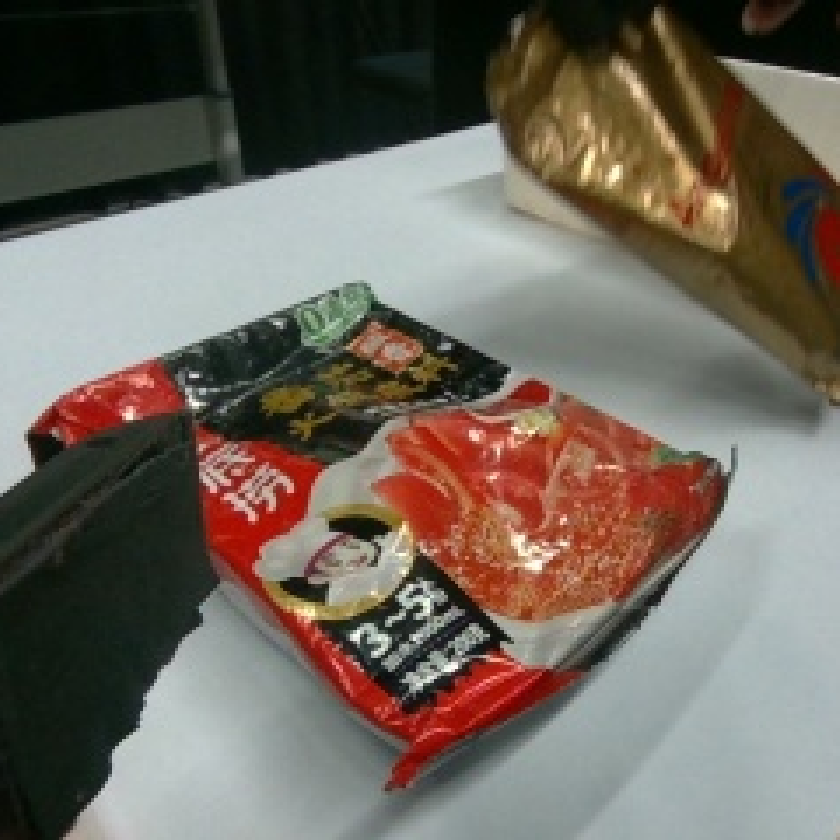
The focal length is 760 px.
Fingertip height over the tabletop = 10.9cm
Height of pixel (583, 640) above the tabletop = 3.1cm
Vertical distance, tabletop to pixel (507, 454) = 3.6cm
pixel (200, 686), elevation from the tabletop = 0.0cm
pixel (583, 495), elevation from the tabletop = 3.6cm
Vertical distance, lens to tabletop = 18.0cm
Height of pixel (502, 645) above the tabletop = 3.2cm
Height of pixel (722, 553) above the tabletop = 0.0cm
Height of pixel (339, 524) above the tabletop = 3.6cm
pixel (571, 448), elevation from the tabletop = 3.8cm
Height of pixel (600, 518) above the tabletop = 3.5cm
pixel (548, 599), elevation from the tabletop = 3.0cm
